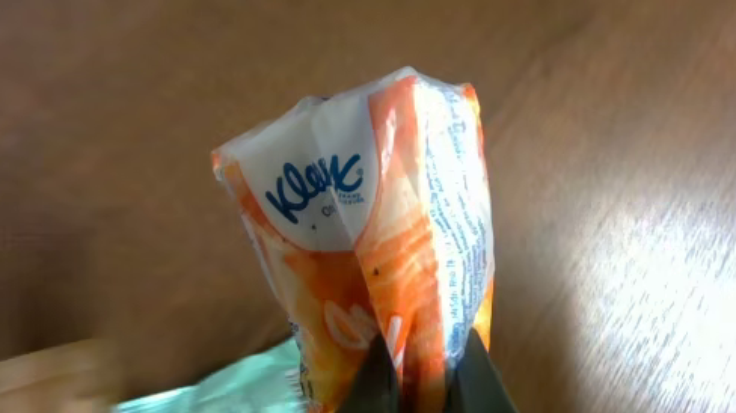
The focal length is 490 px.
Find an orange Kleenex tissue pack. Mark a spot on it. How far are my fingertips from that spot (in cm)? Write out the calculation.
Where the fingertips would meet: pixel (426, 358), depth ≈ 9.5 cm
Orange Kleenex tissue pack: pixel (355, 177), depth ≈ 7.9 cm
Forward = object depth - fingertip depth = 7.9 - 9.5 = -1.6 cm
Right of the fingertips ≈ -1.1 cm
Down from the fingertips ≈ -3.5 cm
Total distance = sqrt(forward^2 + right^2 + down^2) = sqrt((-1.6)^2 + (-1.1)^2 + (-3.5)^2) = 4.0 cm
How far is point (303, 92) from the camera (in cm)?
25.5
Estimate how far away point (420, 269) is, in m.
0.08
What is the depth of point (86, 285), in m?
0.21
